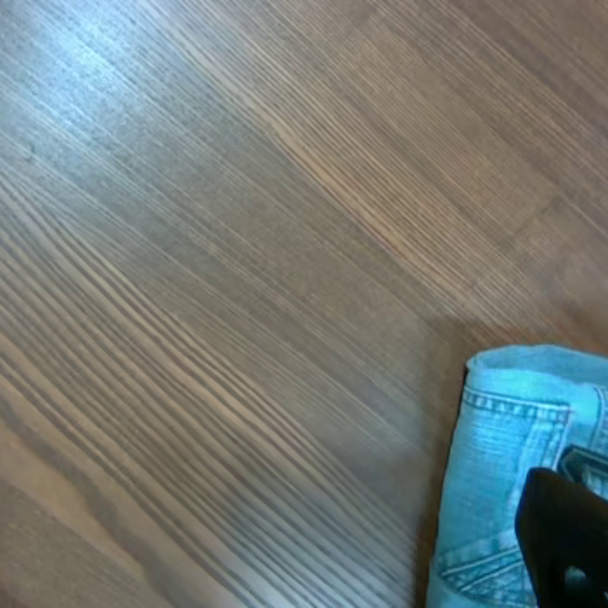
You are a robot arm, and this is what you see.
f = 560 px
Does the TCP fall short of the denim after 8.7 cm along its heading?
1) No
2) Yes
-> 2)
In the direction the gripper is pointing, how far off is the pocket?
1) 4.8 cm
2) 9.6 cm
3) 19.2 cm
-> 3)
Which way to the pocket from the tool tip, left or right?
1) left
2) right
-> 2)
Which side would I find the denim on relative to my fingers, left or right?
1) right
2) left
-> 1)
